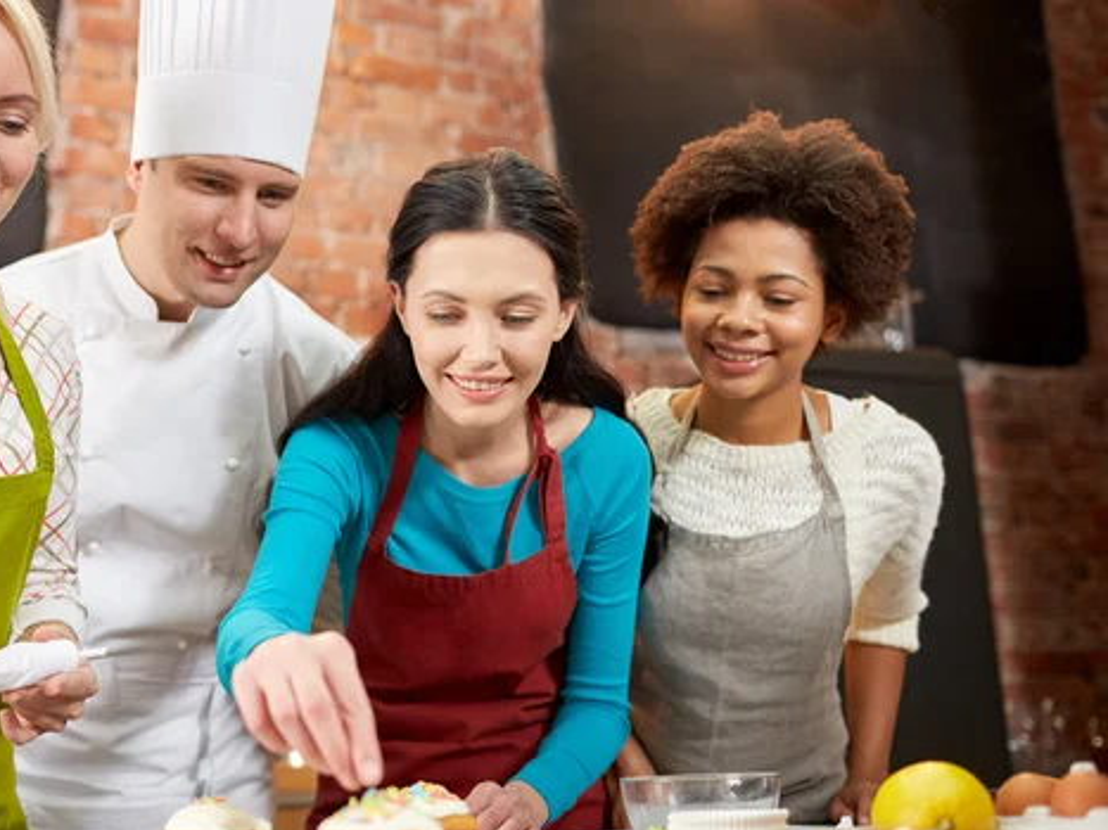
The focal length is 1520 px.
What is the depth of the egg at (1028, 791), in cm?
152.3
